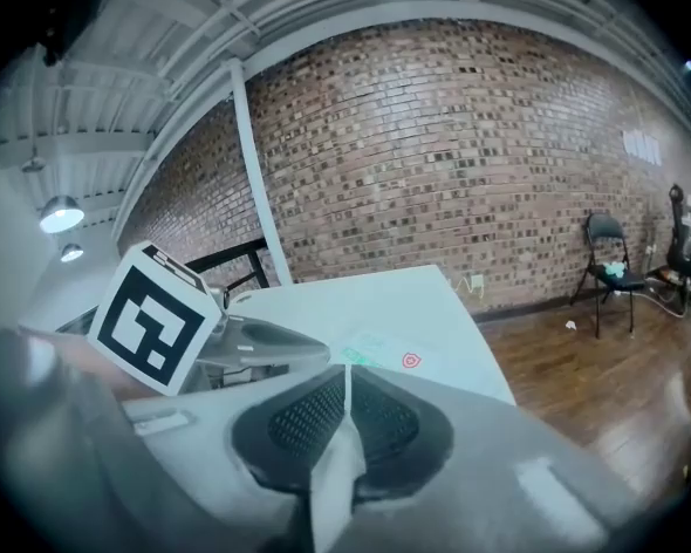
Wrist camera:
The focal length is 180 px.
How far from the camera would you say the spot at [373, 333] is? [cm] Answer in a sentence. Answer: The distance between the lens and the spot at [373, 333] is 30.5 cm.
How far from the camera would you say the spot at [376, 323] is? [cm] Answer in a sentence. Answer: The distance between the lens and the spot at [376, 323] is 33.0 cm.
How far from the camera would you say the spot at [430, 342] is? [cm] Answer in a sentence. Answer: The distance between the lens and the spot at [430, 342] is 24.6 cm.
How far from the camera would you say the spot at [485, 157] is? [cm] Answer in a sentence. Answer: The distance between the lens and the spot at [485, 157] is 78.7 cm.
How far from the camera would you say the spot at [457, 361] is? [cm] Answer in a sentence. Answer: The distance between the lens and the spot at [457, 361] is 20.0 cm.
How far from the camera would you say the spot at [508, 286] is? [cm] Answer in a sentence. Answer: The distance between the lens and the spot at [508, 286] is 101.6 cm.
